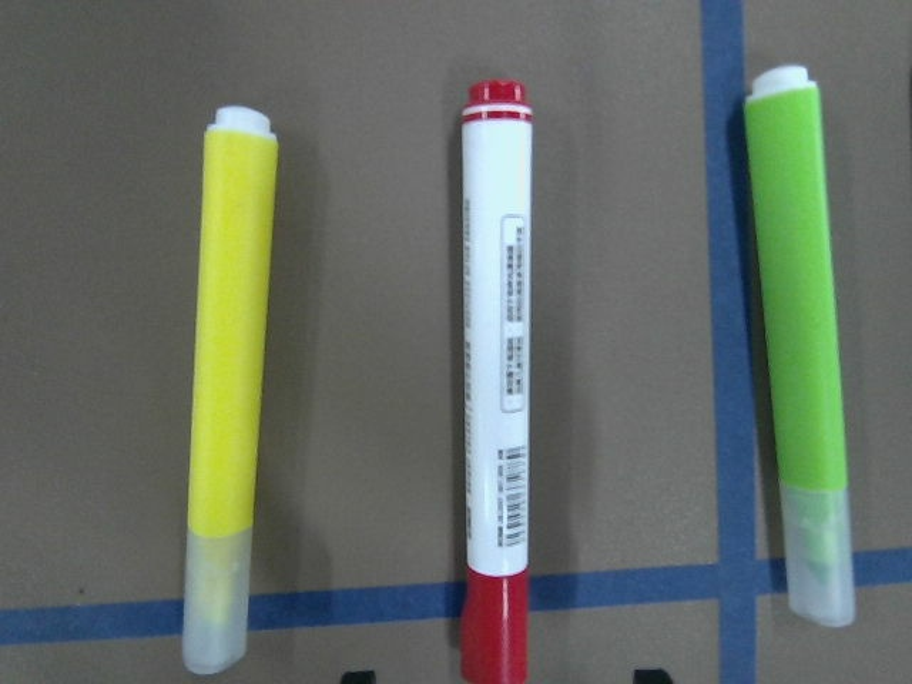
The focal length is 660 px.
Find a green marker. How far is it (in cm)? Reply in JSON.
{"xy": [798, 344], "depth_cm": 15.2}
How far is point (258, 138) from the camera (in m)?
0.14
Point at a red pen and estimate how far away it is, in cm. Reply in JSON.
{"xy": [498, 386], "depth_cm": 14.9}
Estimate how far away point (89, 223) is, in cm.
15.7
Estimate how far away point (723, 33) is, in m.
0.15
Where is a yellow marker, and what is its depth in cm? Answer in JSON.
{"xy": [230, 371], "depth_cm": 14.9}
